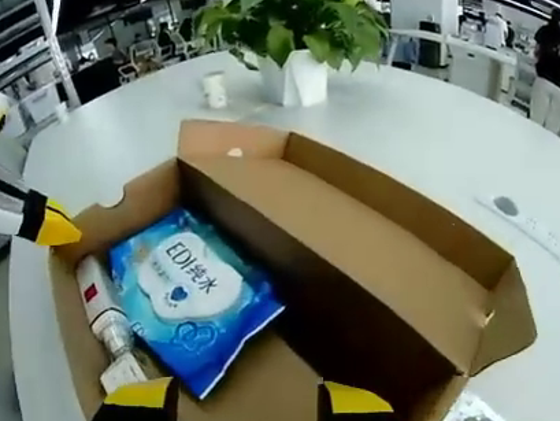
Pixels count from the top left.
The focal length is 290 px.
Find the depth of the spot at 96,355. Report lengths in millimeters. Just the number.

153

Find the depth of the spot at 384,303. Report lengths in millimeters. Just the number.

131

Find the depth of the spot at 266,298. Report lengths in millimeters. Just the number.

201

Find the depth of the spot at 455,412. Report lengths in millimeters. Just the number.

144

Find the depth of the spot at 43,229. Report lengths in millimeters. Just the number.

183

